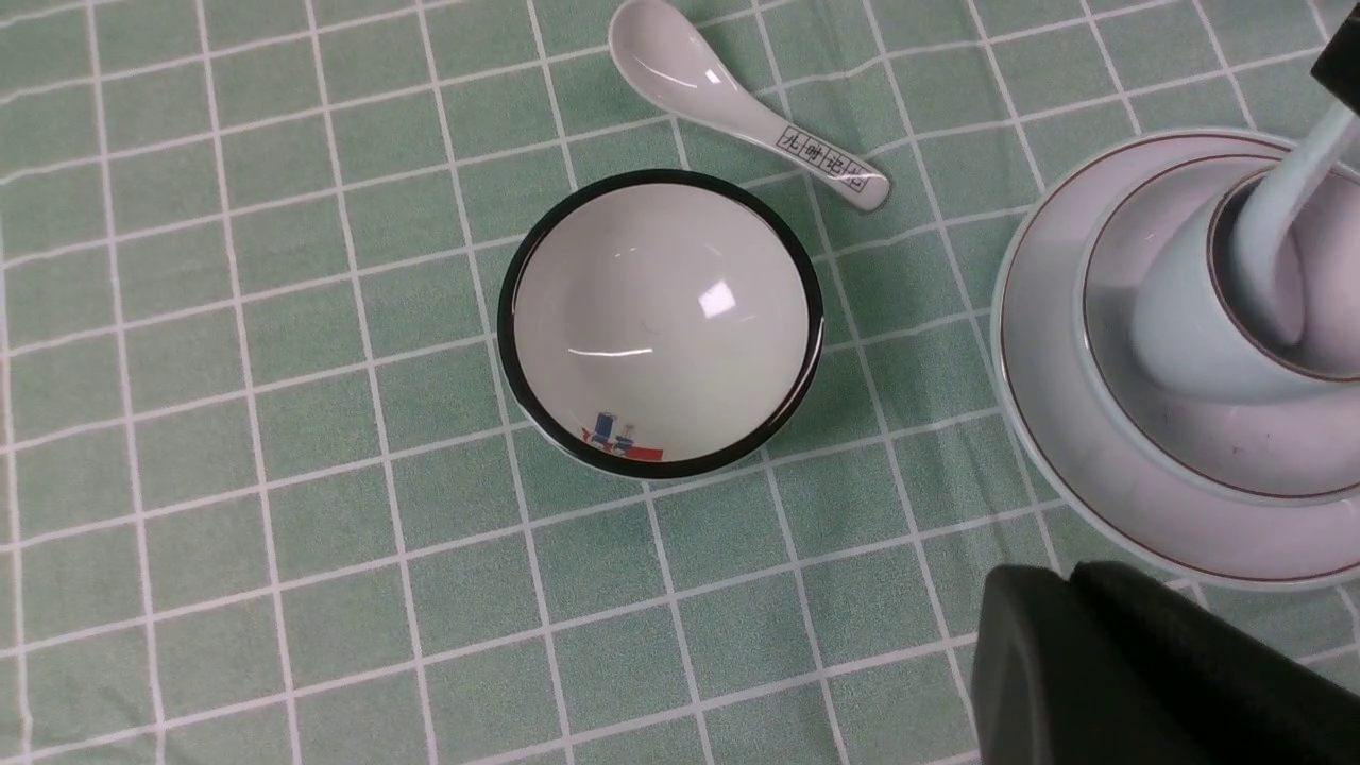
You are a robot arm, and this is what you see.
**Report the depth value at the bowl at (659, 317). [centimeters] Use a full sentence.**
The camera is separated from the bowl at (659, 317) by 36.1 centimeters.

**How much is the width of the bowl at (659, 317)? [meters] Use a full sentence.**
For the bowl at (659, 317), the width is 0.113 meters.

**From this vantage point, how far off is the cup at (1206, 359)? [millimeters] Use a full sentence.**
The z-distance from the camera to the cup at (1206, 359) is 312 millimeters.

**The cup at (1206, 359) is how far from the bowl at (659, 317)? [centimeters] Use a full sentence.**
A string stretched from the bowl at (659, 317) to the cup at (1206, 359) would measure 18.6 centimeters.

